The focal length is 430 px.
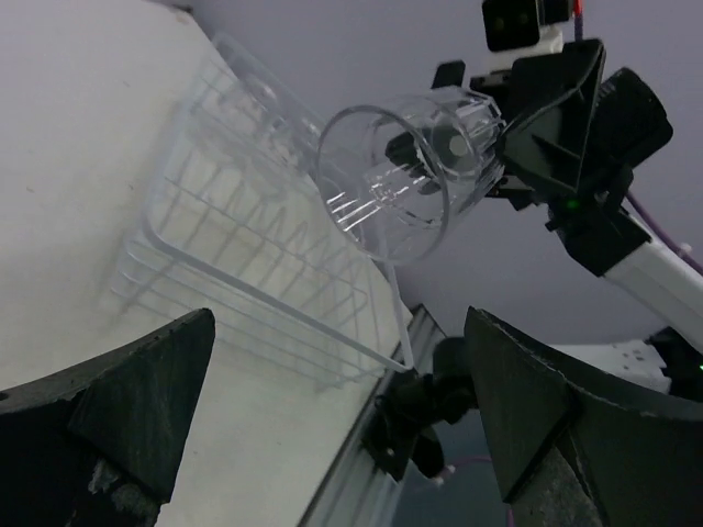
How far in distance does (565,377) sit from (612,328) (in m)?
0.782

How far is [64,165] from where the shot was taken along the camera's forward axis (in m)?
0.408

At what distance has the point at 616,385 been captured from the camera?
8.1 cm

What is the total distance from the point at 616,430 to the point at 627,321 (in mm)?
801

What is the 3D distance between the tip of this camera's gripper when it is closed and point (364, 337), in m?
0.497

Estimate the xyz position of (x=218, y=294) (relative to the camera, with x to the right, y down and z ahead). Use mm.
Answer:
(-153, 30, 467)

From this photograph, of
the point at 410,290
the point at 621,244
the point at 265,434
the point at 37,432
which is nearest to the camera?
the point at 37,432

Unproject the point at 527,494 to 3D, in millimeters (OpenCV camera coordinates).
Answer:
(38, 51, 95)

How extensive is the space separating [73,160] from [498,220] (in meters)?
0.631

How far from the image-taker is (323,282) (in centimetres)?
63.9

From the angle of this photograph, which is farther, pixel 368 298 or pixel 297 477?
pixel 368 298

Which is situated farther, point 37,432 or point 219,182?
point 219,182

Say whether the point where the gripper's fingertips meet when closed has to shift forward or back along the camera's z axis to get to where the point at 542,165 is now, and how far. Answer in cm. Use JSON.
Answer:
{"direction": "forward", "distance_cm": 11.4}

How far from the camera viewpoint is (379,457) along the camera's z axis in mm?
506

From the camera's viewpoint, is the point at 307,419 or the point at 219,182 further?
the point at 219,182

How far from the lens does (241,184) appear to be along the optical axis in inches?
24.21

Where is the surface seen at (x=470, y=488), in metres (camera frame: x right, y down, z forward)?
(0.166, 0.327, 0.628)

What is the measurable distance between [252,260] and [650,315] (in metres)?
0.664

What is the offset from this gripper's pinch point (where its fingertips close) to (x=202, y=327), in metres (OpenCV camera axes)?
(-0.042, -0.005, -0.010)

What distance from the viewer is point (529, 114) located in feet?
0.809

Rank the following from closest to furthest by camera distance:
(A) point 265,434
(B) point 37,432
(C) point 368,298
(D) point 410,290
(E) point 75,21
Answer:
(B) point 37,432, (A) point 265,434, (E) point 75,21, (C) point 368,298, (D) point 410,290

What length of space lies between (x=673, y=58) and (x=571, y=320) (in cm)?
42.7

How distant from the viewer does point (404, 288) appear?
2.819 feet

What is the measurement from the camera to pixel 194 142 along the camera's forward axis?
1.928 feet

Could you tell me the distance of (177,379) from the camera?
0.118m

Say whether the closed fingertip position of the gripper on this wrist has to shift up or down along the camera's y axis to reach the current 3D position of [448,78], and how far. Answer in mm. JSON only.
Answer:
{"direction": "up", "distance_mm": 167}

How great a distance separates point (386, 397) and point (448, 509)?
0.171m
